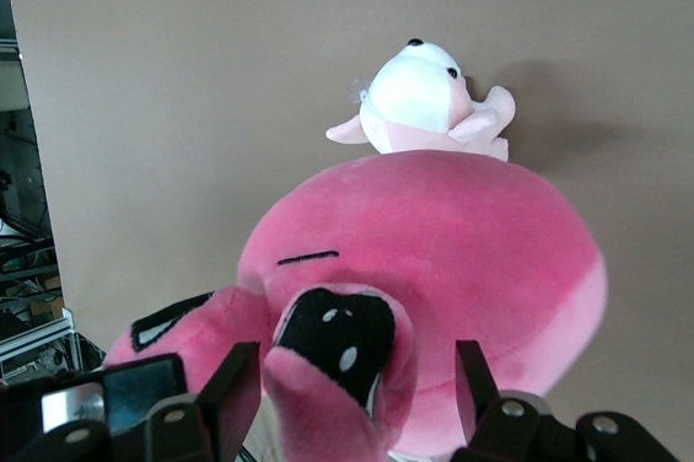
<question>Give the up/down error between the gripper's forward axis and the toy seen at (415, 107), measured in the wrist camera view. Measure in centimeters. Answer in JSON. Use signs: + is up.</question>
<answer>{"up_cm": 9.8}</answer>
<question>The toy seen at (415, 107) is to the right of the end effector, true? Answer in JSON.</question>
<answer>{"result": true}</answer>
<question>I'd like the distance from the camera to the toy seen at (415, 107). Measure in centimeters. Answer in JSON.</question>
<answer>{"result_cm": 40.9}</answer>
